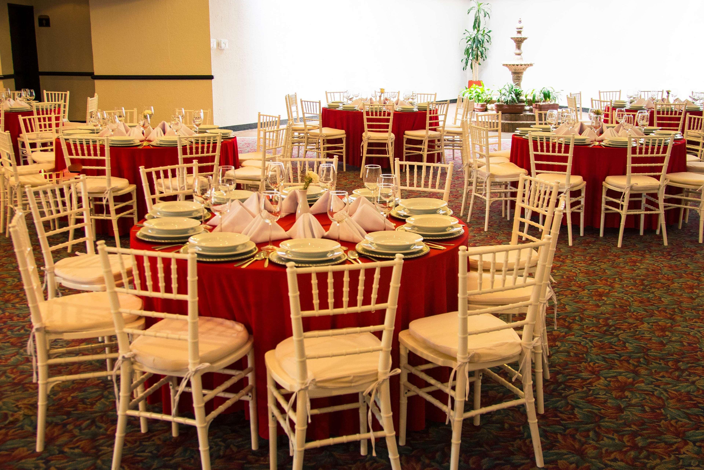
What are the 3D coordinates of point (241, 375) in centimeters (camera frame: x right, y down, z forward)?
(-44, 56, 240)

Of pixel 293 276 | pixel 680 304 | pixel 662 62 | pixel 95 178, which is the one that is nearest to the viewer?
pixel 293 276

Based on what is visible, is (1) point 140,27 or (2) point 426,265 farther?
(1) point 140,27

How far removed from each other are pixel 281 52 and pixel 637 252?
9.46 meters

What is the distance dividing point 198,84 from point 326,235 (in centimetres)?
913

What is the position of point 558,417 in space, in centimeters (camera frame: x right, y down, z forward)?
(96, 85, 279)

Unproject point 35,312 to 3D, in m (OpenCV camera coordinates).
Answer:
(-1.27, 0.31, 2.40)

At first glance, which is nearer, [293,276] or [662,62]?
[293,276]

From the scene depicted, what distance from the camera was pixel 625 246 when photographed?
213 inches

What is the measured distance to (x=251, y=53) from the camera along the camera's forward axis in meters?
12.0

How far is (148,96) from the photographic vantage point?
11086 mm

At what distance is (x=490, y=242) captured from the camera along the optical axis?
5312mm

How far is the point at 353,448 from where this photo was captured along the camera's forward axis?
2.55 meters

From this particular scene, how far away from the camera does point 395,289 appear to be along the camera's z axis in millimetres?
1995

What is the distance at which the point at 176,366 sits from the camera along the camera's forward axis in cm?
217

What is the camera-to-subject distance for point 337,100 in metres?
13.3

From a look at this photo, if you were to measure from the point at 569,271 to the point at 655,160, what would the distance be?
1851 millimetres

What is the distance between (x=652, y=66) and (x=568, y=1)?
302cm

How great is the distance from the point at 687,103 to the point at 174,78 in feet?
27.8

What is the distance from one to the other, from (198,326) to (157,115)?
9614 millimetres

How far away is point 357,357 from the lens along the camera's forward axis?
2199mm

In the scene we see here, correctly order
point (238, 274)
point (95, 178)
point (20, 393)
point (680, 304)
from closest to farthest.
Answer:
point (238, 274), point (20, 393), point (680, 304), point (95, 178)

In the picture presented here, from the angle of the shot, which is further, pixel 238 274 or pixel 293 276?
pixel 238 274
